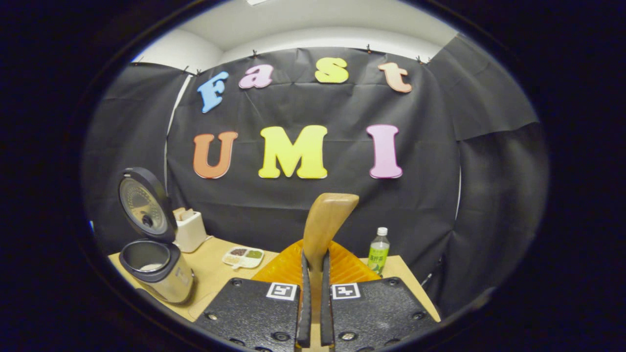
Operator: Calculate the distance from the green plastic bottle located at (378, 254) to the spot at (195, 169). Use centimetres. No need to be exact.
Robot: A string stretched from the green plastic bottle located at (378, 254) to the spot at (195, 169) would measure 106 cm.
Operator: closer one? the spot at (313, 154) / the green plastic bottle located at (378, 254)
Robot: Between the spot at (313, 154) and the green plastic bottle located at (378, 254), the one closer to the camera is the green plastic bottle located at (378, 254).
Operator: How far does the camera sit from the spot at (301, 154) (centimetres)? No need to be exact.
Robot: The range from the camera to the spot at (301, 154) is 81 cm.
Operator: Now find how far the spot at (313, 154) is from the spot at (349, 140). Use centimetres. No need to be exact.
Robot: Measured in 3D, the distance from the spot at (349, 140) to the spot at (313, 154) is 21 cm.
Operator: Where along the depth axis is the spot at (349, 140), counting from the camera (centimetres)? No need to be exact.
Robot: The estimated depth of the spot at (349, 140) from the camera is 78 cm.
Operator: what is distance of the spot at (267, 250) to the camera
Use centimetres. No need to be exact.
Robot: Judging by eye, the spot at (267, 250) is 81 cm from the camera.
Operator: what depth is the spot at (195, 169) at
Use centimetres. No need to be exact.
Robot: Along the camera's viewing axis, the spot at (195, 169) is 77 cm out.
